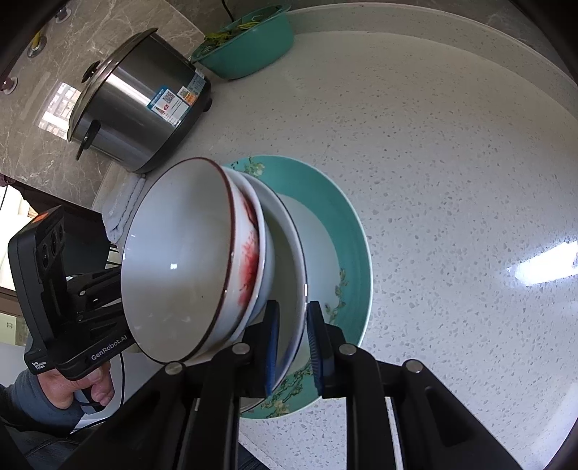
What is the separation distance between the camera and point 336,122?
7.28 inches

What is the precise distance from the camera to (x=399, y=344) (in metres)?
0.125

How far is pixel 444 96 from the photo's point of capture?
13.7 cm

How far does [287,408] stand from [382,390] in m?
0.075

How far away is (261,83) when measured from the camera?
0.859ft

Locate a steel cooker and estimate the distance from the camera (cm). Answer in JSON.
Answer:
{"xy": [141, 98], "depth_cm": 19.9}

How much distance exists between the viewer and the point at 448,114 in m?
0.134

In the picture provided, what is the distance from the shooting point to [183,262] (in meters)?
0.150

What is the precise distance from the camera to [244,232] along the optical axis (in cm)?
9.3

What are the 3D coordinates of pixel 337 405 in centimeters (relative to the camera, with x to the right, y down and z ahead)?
(3.6, 11.5, 13.1)

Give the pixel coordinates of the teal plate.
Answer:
(347,231)

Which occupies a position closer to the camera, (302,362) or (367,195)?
(302,362)

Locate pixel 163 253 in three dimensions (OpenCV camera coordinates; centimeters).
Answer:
(-9.3, 0.4, 14.4)

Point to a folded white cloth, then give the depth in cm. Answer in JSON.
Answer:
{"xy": [123, 206], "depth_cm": 33.2}

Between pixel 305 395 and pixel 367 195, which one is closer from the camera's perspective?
pixel 305 395

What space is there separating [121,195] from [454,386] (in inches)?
21.88

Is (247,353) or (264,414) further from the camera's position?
(264,414)

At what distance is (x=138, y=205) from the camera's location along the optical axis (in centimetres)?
33.4

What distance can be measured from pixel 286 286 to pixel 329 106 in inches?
7.52

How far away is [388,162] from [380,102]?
0.076 meters
